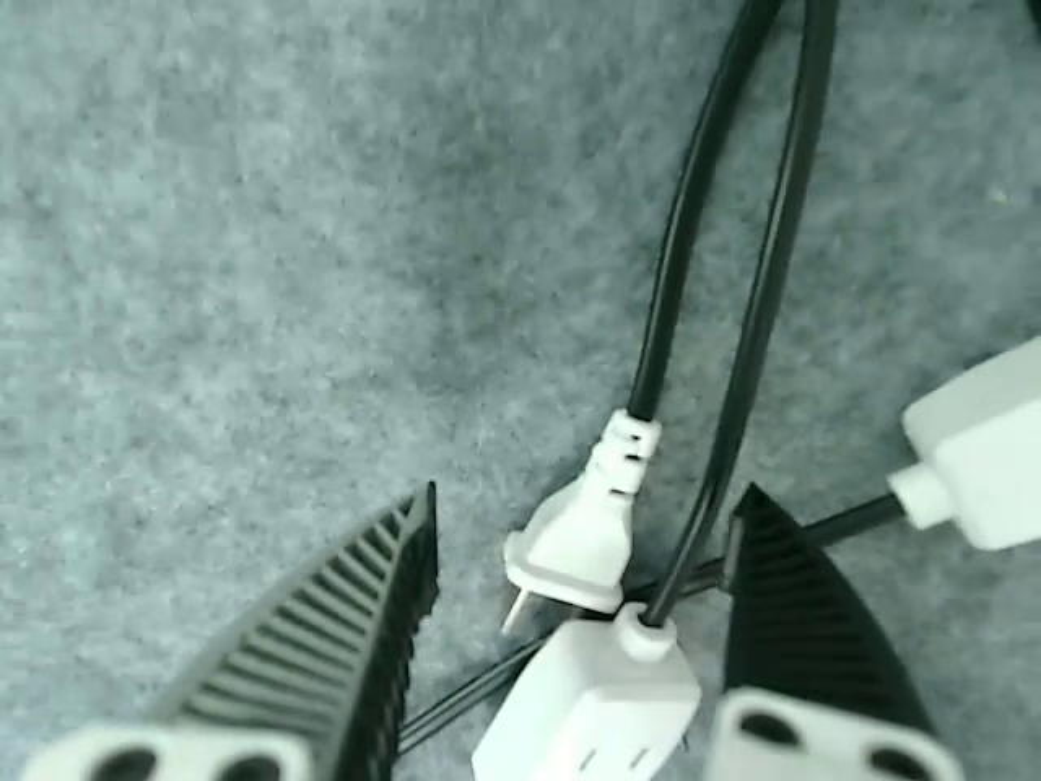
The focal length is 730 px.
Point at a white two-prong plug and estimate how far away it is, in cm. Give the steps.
Location: (573, 552)
Edges: (534, 514), (632, 537)
Size in pixels = sqrt((632 - 534)^2 + (537 - 514)^2) = 101 px
Physical size ≈ 2.0 cm
Depth = focal length * physical size / size in pixels = 730 * 2.0 / 101 = 14.5 cm
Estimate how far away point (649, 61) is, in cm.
12.5
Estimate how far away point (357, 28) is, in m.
0.12
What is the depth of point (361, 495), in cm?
15.0
